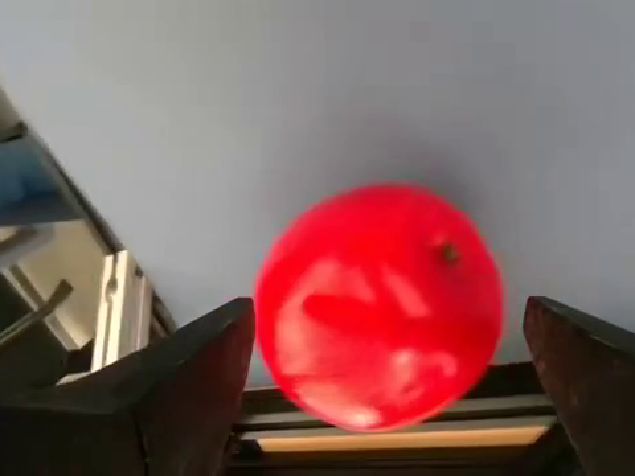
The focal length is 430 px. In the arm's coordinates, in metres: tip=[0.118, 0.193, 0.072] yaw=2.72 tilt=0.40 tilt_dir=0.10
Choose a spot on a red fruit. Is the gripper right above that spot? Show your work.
Red fruit: at (379, 290)
Going straight down, the gripper lands at: (402, 277)
Gap right in the image ~ -0.006 m
Gap up in the image ~ -0.004 m
Image right, in the arm's axes = (cos(yaw), sin(yaw)) = (cos(2.72), sin(2.72)) = (-0.912, 0.409)
Image up, in the arm's axes = (-sin(yaw), cos(yaw)) = (-0.409, -0.912)
Move = gap right * image right + gap up * image up = -0.006 * (-0.912, 0.409) + (-0.004) * (-0.409, -0.912) = (0.007, 0.001) m
Goal = tip + move = (0.118, 0.193) + (0.007, 0.001) = (0.125, 0.194) m
Length of the move = sqrt(0.007**2 + 0.001**2) = 0.007 m
Lined up (within 0.02 m)? 0.007 < 0.02, so yes
